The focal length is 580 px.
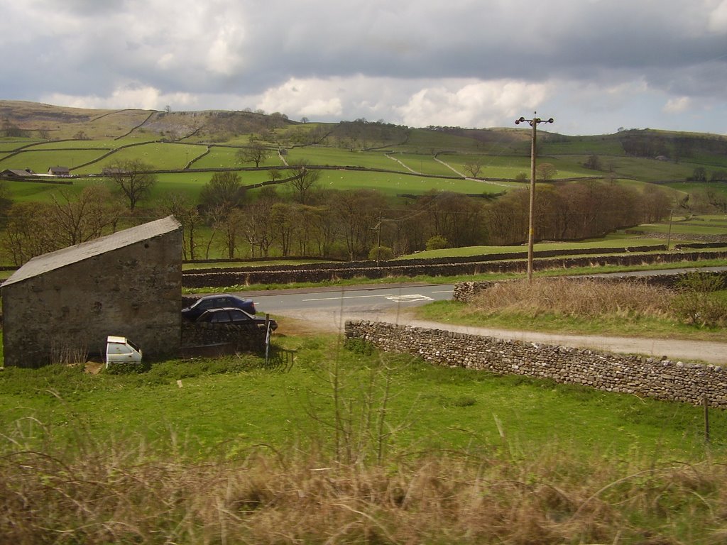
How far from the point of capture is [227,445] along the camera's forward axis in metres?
9.32

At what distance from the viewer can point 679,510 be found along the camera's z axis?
5176 millimetres

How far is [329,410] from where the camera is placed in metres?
12.5

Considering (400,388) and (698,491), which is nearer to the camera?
(698,491)

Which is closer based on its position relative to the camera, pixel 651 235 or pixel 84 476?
pixel 84 476

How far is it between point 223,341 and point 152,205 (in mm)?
52021

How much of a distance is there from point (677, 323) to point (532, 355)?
26.3 feet

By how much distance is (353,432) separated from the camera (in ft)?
21.6

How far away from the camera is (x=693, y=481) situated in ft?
18.6

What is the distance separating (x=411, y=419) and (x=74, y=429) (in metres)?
7.80

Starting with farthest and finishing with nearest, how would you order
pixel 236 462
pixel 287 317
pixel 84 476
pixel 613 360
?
pixel 287 317
pixel 613 360
pixel 236 462
pixel 84 476

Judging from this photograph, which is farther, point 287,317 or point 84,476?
point 287,317

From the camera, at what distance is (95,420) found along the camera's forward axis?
1196 centimetres

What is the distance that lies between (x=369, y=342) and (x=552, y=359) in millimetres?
6152

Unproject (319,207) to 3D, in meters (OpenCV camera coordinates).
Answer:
(-4.77, -7.10, 62.91)

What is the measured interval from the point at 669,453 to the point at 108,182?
78.9 metres

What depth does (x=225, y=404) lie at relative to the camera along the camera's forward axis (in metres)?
13.7

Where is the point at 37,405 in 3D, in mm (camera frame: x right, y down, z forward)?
(-7545, 3079, 13320)

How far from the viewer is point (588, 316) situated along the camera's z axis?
849 inches

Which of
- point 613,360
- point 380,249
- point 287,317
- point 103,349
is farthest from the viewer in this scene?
point 380,249

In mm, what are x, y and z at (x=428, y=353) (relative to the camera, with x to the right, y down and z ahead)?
(2023, 2532, 17938)

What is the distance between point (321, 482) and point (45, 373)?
1389 centimetres

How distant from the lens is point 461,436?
1093cm
